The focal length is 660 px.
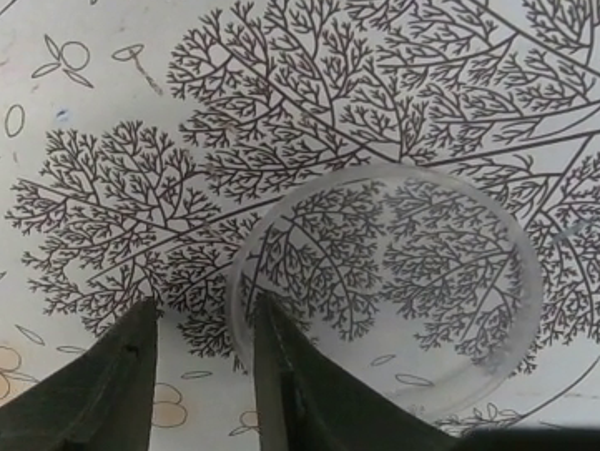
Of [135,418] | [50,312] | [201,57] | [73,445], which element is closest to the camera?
[73,445]

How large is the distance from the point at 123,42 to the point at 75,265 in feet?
0.174

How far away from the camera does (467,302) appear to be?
151 millimetres

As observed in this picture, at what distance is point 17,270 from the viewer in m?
0.146

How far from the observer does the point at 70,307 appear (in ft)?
0.495

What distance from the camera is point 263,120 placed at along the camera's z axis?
0.131 meters

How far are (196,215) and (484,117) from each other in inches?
2.41

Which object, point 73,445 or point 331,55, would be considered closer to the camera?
point 73,445

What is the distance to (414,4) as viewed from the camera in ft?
0.401

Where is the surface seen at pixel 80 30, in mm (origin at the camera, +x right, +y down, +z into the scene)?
(-42, -38, 122)

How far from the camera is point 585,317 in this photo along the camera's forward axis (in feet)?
0.503

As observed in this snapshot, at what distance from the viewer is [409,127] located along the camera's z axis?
0.133 meters

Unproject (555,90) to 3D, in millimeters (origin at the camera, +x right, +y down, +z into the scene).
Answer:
(48, -25, 130)

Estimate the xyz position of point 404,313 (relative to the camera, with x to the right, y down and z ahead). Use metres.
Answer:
(0.023, 0.020, 0.152)

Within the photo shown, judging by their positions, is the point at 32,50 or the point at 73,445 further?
the point at 32,50

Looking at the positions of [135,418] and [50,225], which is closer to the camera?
[135,418]

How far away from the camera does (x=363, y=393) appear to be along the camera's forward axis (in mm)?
93

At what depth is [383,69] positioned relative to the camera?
127 millimetres

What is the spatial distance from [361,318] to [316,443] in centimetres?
7.9

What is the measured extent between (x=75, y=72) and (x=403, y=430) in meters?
0.092

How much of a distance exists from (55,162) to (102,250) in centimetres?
2.3

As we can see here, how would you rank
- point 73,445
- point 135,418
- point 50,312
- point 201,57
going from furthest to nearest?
point 50,312 → point 201,57 → point 135,418 → point 73,445

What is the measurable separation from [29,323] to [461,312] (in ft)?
0.335
